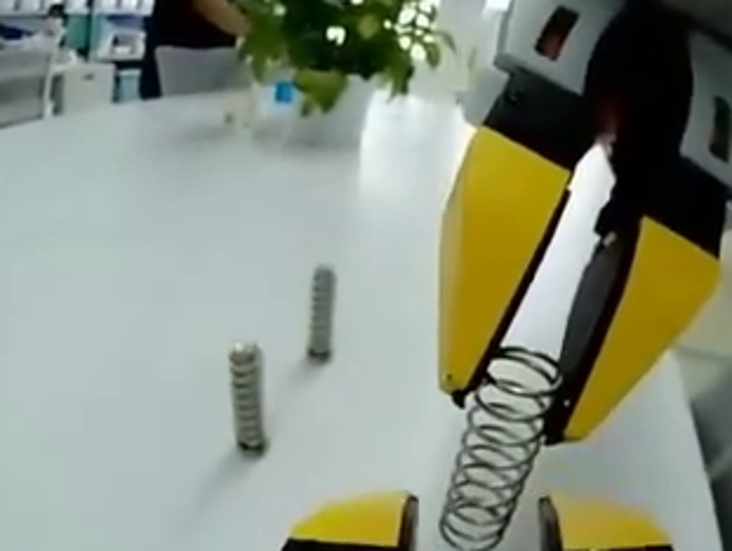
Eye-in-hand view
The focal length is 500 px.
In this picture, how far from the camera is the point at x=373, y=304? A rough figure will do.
Approx. 14 inches

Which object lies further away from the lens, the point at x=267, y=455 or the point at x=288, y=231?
The point at x=288, y=231

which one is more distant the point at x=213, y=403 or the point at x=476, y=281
The point at x=213, y=403

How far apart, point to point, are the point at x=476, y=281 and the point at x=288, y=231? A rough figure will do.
Approx. 16 inches

